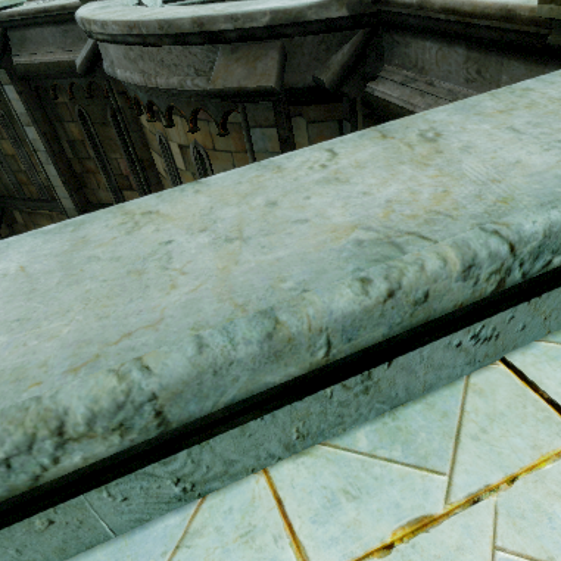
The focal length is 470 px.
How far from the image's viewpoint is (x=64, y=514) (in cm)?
111

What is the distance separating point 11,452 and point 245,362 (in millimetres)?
437

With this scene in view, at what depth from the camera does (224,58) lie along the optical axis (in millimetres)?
5719

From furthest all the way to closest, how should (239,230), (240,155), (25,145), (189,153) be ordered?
(25,145), (189,153), (240,155), (239,230)

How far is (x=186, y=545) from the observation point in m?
1.16

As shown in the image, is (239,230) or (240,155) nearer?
(239,230)

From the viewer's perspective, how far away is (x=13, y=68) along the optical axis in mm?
11149

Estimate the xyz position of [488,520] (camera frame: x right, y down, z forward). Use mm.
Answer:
(509, 589, 1088)

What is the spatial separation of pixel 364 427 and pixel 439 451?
0.72ft

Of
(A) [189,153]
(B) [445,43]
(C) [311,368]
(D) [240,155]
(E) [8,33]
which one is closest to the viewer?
(C) [311,368]

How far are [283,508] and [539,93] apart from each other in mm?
1631

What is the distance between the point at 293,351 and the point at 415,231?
41 centimetres

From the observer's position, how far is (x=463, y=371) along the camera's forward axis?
4.68 ft

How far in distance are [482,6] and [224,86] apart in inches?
115

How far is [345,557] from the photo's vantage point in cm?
107

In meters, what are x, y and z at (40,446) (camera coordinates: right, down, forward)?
(-0.43, 0.30, 0.85)

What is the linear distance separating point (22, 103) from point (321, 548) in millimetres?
12865

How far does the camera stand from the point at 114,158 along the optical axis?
12009 mm

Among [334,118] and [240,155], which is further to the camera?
[240,155]

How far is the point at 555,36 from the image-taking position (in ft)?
10.2

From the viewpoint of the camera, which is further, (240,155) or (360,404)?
(240,155)

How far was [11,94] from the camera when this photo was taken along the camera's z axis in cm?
1152

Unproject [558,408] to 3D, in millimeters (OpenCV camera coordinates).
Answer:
(795, 367, 1281)
